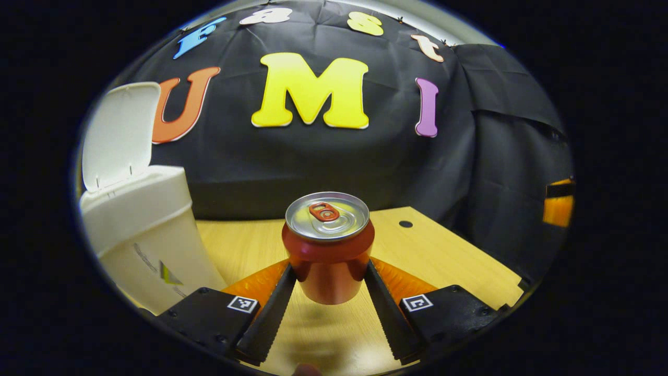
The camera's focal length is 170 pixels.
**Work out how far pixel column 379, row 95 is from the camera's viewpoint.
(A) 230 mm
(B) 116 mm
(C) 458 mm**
C

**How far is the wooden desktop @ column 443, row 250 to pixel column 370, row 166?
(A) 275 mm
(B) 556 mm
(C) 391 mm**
C

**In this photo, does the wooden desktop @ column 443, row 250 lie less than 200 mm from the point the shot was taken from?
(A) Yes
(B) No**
B

